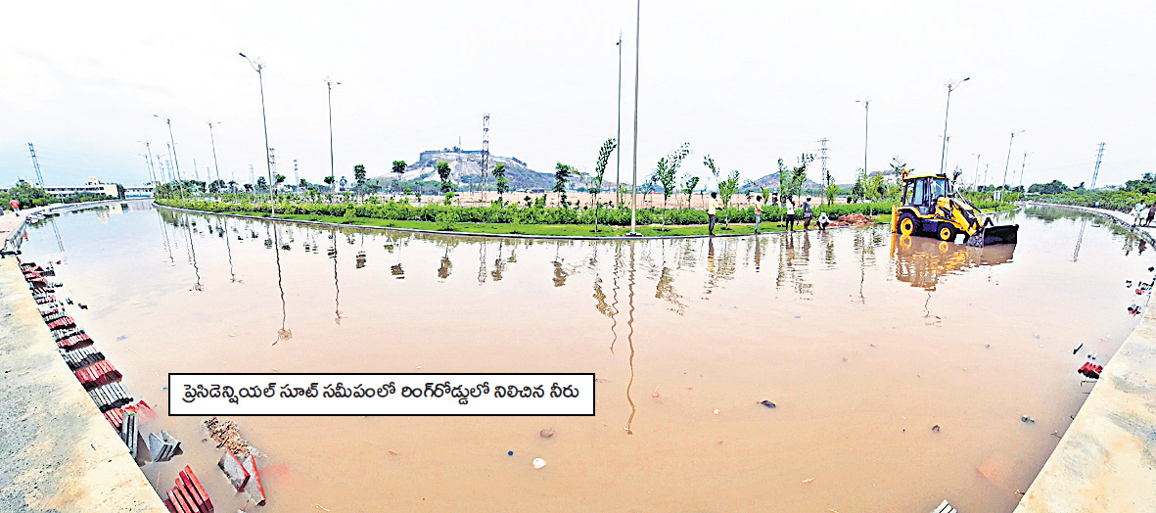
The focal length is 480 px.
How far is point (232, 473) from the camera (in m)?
4.07
